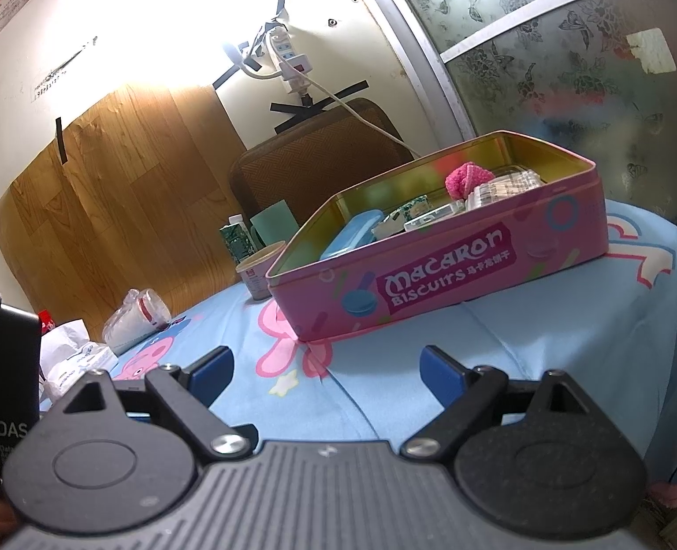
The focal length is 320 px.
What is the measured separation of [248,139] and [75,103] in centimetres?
47.5

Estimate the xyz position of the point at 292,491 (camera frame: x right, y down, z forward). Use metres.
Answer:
(-0.007, 0.033, 0.042)

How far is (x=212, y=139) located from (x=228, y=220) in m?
0.180

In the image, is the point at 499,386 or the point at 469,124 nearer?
the point at 499,386

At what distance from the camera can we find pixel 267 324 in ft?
1.174

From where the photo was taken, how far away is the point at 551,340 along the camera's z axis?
0.172 m

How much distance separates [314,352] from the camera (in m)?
0.273

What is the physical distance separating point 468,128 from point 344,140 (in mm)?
279

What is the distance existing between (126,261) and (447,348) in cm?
72.5

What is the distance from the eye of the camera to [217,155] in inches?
24.67

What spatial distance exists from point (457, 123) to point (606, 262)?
581mm

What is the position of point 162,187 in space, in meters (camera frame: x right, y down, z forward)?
(-0.377, -0.190, 0.618)

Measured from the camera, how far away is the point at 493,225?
210 mm

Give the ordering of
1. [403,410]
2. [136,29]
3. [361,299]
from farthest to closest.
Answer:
[136,29]
[361,299]
[403,410]

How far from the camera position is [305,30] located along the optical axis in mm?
589

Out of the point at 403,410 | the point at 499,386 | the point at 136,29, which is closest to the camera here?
the point at 499,386

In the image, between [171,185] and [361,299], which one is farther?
[171,185]

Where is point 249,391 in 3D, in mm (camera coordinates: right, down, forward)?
(-76, 101, 265)

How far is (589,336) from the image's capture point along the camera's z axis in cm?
15.7

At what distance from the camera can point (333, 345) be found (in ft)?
0.899

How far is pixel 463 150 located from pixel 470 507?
0.509 m

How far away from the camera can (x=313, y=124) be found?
2.078 ft

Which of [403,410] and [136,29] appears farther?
[136,29]
